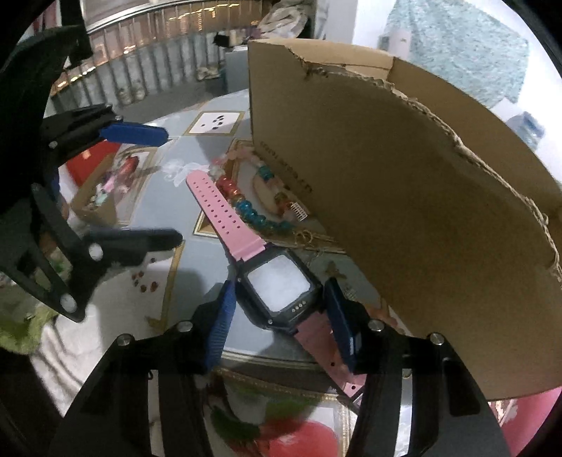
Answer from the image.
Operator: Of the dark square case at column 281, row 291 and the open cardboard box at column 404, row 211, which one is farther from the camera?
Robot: The dark square case
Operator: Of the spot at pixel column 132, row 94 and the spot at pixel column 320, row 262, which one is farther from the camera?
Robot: The spot at pixel column 132, row 94
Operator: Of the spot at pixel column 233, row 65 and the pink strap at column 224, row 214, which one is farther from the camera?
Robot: The spot at pixel column 233, row 65
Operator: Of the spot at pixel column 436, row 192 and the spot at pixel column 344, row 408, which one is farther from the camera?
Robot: The spot at pixel column 344, row 408
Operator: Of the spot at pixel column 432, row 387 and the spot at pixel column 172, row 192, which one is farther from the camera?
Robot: The spot at pixel column 172, row 192
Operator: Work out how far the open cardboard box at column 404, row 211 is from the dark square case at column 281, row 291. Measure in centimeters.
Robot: 7.4cm
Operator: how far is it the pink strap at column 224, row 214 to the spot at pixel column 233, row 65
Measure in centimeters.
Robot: 145.9cm
